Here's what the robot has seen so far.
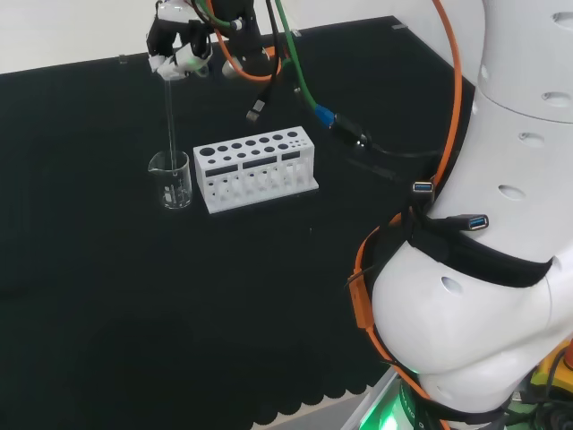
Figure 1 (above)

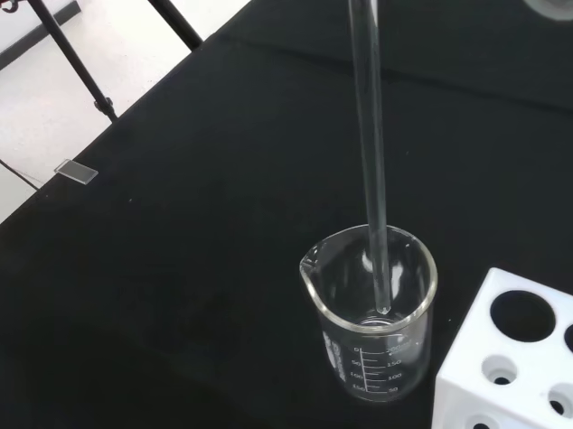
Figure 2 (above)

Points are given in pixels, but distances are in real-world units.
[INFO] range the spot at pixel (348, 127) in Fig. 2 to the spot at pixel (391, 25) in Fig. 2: 0.170 metres
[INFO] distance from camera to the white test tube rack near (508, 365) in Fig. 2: 0.257 metres
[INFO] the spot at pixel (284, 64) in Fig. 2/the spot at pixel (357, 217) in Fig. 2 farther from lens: the spot at pixel (284, 64) in Fig. 2
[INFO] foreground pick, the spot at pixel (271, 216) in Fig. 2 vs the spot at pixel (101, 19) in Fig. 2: the spot at pixel (271, 216) in Fig. 2
